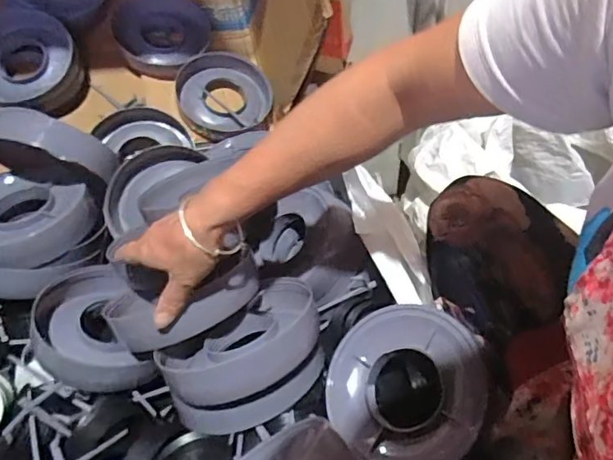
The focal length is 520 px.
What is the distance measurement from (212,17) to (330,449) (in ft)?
2.729

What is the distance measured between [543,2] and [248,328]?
0.451m

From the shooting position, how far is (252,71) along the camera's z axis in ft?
3.043

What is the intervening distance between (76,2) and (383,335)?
0.754 m

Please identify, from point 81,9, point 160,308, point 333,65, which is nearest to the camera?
point 160,308

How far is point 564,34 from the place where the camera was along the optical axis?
0.242 metres

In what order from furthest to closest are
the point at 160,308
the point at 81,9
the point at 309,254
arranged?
the point at 81,9 → the point at 309,254 → the point at 160,308

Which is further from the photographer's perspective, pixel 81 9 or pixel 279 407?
pixel 81 9

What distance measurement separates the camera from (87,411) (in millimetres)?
581

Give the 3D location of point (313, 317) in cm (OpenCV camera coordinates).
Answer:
(1.0, 8.4, 52.5)

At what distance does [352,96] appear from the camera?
395 millimetres

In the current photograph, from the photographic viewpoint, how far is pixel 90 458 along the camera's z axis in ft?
1.773

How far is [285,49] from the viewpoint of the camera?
0.868m

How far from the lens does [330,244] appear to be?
25.58 inches

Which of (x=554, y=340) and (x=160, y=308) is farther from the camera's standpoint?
(x=160, y=308)

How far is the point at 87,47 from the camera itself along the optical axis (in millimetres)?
886

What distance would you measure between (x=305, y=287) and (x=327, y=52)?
37.0cm

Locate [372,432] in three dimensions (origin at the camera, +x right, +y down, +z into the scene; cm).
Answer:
(6.2, 17.8, 48.0)

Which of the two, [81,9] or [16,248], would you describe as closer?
[16,248]

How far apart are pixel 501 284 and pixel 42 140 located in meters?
0.554

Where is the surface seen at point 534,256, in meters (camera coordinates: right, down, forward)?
(0.209, 0.025, 0.456)

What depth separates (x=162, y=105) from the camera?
928 millimetres

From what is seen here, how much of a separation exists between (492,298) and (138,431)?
1.203 ft
